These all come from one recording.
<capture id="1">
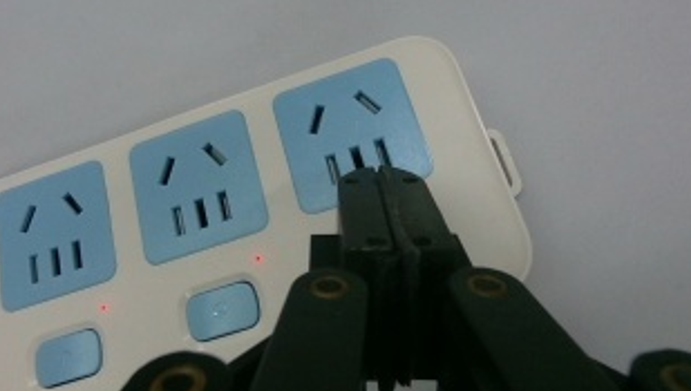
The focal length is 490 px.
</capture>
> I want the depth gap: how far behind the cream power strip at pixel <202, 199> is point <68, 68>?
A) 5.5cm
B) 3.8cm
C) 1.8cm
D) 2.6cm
A
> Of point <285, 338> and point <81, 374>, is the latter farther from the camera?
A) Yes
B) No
A
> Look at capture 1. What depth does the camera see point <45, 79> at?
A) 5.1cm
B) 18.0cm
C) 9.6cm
B
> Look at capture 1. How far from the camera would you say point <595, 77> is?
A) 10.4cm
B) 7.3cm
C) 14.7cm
C
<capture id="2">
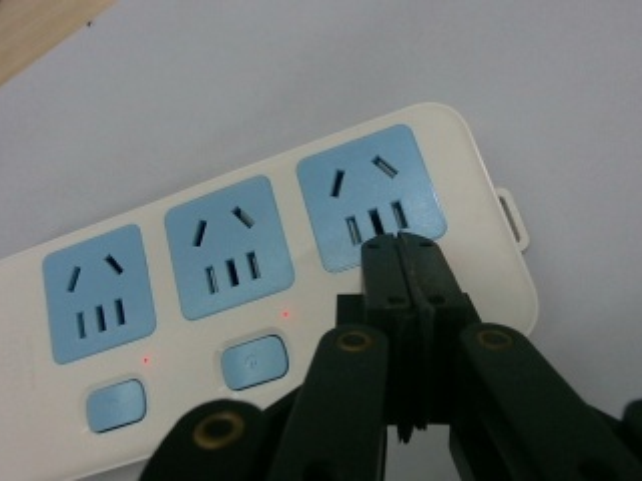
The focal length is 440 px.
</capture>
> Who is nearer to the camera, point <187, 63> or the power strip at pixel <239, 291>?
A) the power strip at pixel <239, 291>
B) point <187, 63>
A
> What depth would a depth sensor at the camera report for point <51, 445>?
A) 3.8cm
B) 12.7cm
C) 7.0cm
B
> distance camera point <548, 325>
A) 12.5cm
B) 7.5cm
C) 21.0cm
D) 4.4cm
A
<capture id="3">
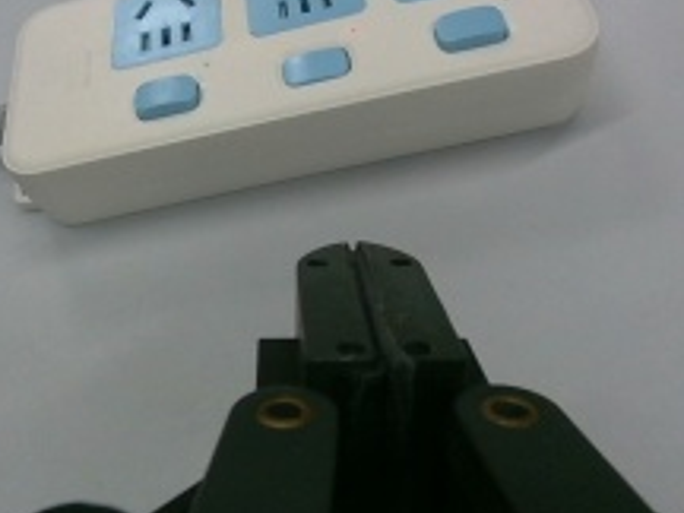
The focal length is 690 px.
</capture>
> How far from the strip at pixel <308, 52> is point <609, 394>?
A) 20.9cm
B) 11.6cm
B
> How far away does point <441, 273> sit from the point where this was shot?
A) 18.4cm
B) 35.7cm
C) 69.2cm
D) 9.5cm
A
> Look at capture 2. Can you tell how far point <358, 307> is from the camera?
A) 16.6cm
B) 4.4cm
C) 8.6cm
C
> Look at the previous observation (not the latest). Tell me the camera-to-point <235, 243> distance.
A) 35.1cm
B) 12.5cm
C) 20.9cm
B
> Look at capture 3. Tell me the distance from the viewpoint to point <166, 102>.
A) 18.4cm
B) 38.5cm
A
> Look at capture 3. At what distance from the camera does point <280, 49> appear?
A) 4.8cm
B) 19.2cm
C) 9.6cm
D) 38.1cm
B
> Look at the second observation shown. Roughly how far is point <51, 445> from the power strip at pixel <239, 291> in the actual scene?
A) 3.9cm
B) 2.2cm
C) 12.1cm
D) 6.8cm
D
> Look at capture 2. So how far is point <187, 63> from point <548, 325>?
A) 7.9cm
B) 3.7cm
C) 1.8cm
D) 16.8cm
D
